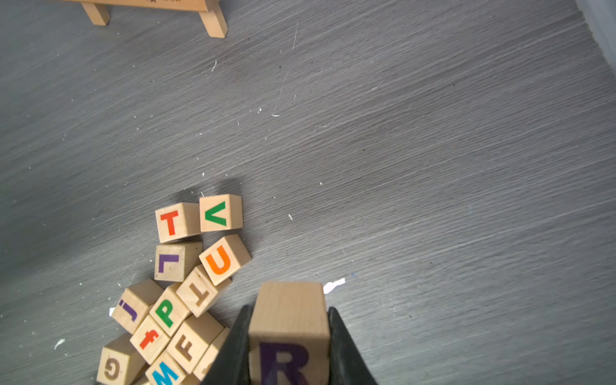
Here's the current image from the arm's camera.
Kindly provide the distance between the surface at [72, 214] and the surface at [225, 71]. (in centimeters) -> 24.2 cm
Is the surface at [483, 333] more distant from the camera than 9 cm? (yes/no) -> yes
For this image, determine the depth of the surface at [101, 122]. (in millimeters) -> 257 mm
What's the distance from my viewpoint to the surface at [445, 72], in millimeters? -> 196 mm
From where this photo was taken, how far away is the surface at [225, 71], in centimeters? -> 23.4 cm
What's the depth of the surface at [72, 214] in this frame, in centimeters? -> 25.7 cm
